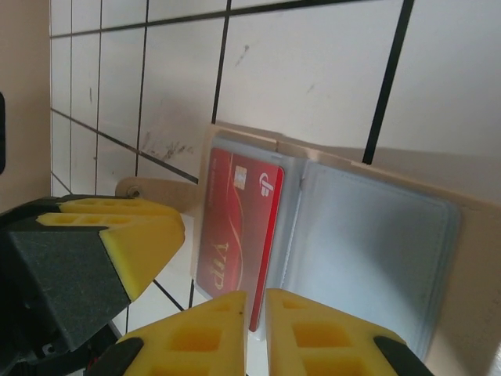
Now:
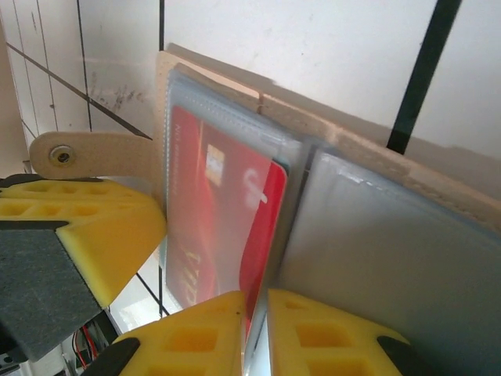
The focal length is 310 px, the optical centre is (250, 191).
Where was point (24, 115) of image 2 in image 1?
[56, 167]
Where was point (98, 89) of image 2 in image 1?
[150, 144]
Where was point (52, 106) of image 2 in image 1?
[95, 158]
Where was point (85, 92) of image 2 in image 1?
[136, 147]
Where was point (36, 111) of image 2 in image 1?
[73, 163]
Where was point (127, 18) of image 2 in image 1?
[186, 98]
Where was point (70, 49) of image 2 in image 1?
[127, 116]
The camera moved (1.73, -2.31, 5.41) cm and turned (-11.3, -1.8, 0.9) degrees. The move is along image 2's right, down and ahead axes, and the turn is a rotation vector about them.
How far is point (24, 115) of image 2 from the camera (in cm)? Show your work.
Same point in image 1: (56, 167)
Lens distortion: small
Without the rotation = (56, 167) rotated by (11.3, 1.8, -0.9) degrees = (62, 108)
Disparity in x = 62 - 24 = 38 px
Pixels from centre = 62 - 250 = -188 px
Depth = (focal length * move right - pixels from centre * move ahead) / disparity = (310 * 1.73 - (-188) * 5.41) / 38 = (536.3 - (-1017.08)) / 38 = 1553.38 / 38 = 40.9 cm
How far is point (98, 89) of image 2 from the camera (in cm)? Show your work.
Same point in image 1: (150, 144)
Lens distortion: small
Without the rotation = (150, 144) rotated by (11.3, 1.8, -0.9) degrees = (155, 81)
Disparity in x = 155 - 98 = 57 px
Pixels from centre = 155 - 250 = -95 px
Depth = (focal length * move right - pixels from centre * move ahead) / disparity = (310 * 1.73 - (-95) * 5.41) / 57 = (536.3 - (-513.95)) / 57 = 1050.25 / 57 = 18.4 cm
